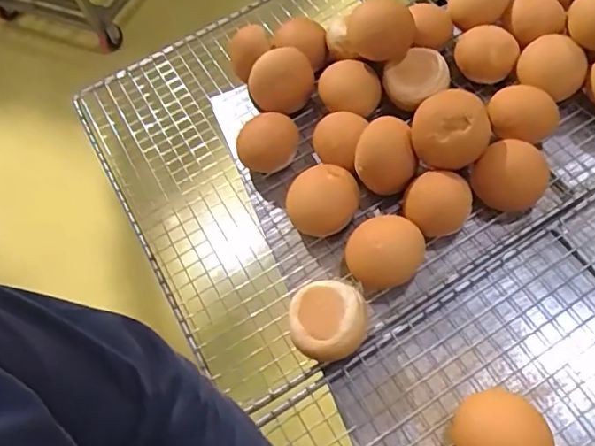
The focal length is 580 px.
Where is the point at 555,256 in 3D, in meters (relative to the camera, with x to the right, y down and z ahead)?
(0.268, 0.034, 0.597)

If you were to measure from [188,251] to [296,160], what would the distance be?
172 millimetres

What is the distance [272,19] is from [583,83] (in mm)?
466

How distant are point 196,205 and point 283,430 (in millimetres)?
294

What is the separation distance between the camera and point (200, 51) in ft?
2.77

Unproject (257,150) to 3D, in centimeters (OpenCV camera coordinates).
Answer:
(-4.8, -8.7, 69.8)

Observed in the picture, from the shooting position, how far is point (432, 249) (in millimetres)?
628

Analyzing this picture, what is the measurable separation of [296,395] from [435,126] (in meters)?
0.30

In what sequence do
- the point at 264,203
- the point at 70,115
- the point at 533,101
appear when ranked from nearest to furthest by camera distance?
the point at 533,101 < the point at 264,203 < the point at 70,115

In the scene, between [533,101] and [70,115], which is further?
[70,115]

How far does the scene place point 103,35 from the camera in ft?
6.50

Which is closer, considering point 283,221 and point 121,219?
point 283,221

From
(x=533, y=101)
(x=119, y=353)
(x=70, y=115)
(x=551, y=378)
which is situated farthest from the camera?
(x=70, y=115)

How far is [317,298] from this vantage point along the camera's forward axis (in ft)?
1.85

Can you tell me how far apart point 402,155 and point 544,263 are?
18.5 centimetres

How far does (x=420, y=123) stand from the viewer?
60.2 cm

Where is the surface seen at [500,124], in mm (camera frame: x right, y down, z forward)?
(226, -110, 636)

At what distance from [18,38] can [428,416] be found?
229.2 centimetres

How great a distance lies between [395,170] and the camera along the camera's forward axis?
25.04 inches

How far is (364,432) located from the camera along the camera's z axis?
0.55 metres

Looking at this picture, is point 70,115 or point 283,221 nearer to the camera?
point 283,221

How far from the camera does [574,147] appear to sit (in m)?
0.66

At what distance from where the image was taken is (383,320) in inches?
23.47
